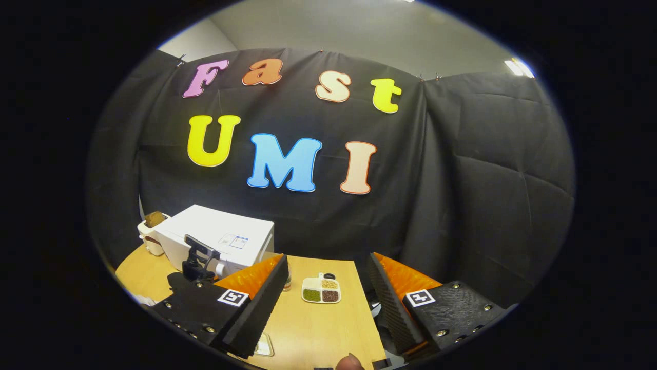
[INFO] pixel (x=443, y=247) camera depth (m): 0.563
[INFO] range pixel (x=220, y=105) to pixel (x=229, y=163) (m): 0.378
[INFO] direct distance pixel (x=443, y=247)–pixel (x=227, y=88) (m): 1.421
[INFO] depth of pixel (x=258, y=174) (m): 0.739
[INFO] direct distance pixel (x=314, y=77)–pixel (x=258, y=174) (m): 0.650
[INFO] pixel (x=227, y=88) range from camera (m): 0.598
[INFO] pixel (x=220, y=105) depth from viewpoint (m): 0.618
